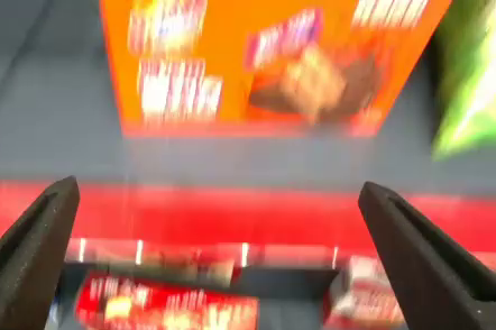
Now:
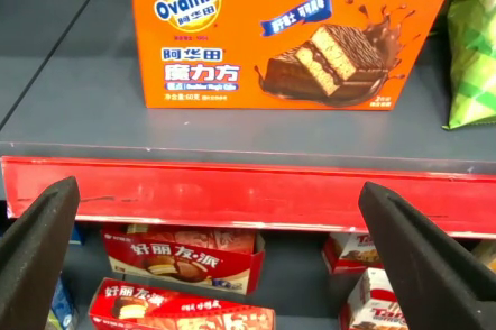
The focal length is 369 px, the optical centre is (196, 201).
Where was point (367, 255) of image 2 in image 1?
hidden
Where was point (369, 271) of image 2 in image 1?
[352, 260]
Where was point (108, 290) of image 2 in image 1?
[93, 283]
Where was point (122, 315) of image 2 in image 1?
[108, 310]
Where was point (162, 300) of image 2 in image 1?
[147, 292]
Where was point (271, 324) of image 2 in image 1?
[255, 314]
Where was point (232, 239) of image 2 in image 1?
hidden
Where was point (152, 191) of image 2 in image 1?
[132, 218]
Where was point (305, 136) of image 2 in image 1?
[292, 156]
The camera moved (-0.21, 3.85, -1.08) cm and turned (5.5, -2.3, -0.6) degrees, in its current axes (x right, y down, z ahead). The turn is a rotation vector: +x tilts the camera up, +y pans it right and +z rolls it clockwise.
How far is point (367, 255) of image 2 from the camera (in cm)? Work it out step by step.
In image 1: hidden, so can't triangulate
Estimated depth: about 61.5 cm
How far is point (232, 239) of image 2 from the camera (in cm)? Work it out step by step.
In image 1: hidden, so can't triangulate
Estimated depth: about 56.8 cm
